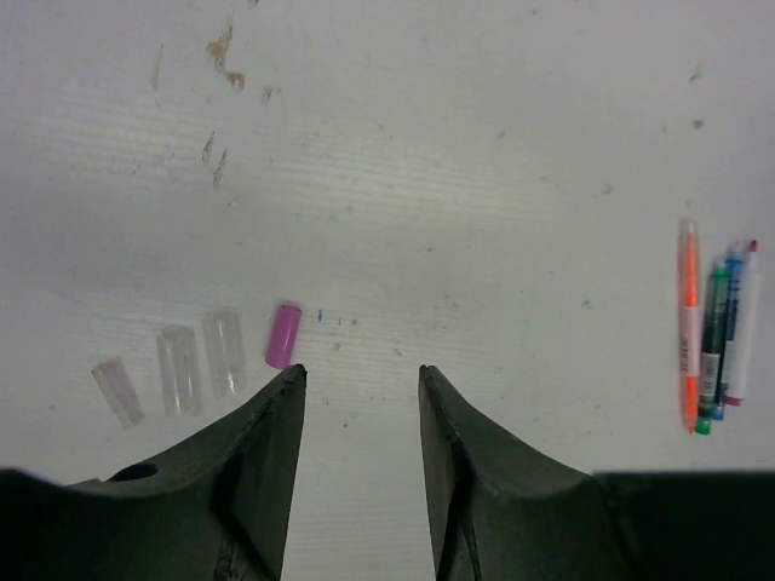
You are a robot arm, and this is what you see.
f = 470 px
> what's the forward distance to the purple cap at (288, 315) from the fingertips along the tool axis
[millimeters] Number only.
68
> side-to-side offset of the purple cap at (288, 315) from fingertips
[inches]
1.7 left
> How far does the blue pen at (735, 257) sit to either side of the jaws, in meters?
0.226 right
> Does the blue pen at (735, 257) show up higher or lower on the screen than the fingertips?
Higher.
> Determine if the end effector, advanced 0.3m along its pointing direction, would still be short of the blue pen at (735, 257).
No.
